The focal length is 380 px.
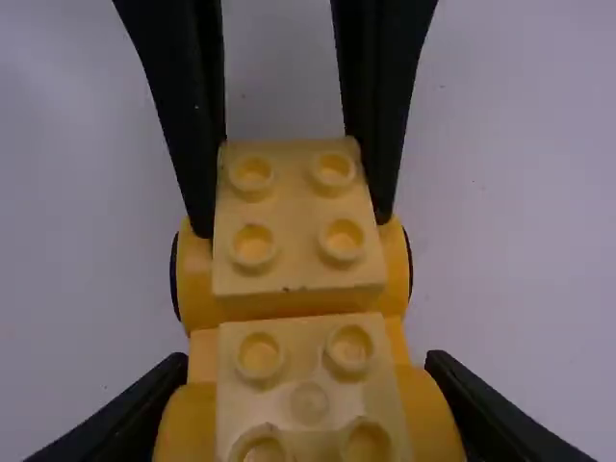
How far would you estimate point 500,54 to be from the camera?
0.202 m

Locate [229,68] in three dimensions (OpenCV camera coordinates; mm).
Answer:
(-39, -81, 182)

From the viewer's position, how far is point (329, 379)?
0.061 metres

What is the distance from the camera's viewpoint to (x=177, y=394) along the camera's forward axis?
0.233ft

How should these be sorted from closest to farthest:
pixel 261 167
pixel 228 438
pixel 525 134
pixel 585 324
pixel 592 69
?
pixel 228 438
pixel 261 167
pixel 585 324
pixel 525 134
pixel 592 69

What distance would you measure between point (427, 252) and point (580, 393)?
58 mm

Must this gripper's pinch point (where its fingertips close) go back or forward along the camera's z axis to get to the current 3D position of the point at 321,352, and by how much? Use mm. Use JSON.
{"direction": "back", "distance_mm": 31}

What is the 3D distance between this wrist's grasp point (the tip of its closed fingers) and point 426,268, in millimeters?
55

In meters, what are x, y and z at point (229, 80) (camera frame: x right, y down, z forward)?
(-0.037, -0.073, 0.177)

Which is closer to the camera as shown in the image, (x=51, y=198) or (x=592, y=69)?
(x=51, y=198)

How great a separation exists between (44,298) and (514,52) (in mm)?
244

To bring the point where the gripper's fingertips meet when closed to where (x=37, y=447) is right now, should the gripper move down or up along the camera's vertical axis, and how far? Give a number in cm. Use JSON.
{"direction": "down", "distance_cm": 1.7}

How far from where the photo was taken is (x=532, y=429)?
57 mm

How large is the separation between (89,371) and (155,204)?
0.058 m

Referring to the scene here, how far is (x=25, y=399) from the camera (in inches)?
3.84

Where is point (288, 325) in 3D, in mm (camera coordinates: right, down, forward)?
(-4, 16, 67)

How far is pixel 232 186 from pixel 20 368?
0.082 m

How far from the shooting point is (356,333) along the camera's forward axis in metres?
0.066

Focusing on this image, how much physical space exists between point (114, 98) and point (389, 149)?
0.143 metres

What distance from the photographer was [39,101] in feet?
0.531

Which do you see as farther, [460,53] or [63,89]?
[460,53]

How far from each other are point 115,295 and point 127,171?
51mm

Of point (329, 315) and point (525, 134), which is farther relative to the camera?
point (525, 134)

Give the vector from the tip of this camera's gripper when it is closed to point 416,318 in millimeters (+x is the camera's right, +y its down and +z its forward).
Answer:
(32, -10, 21)

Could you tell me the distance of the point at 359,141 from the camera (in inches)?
3.47

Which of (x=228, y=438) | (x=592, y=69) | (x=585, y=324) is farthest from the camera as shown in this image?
(x=592, y=69)

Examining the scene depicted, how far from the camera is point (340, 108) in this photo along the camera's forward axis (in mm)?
170
